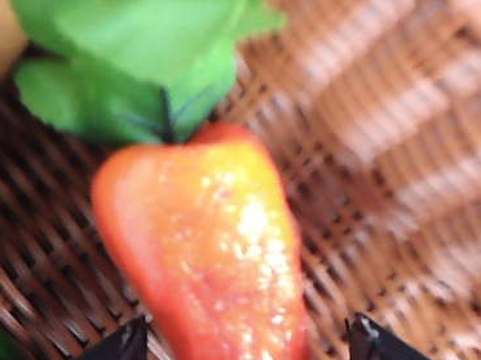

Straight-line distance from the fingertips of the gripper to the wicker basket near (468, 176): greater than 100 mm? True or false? false
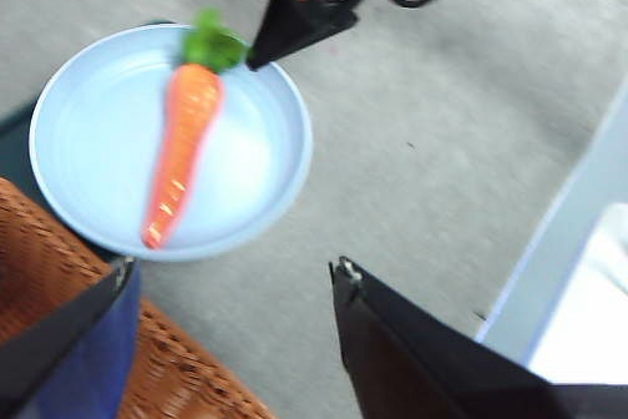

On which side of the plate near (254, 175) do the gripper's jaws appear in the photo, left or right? left
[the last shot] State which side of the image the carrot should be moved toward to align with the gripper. right
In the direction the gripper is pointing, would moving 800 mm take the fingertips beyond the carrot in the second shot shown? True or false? true
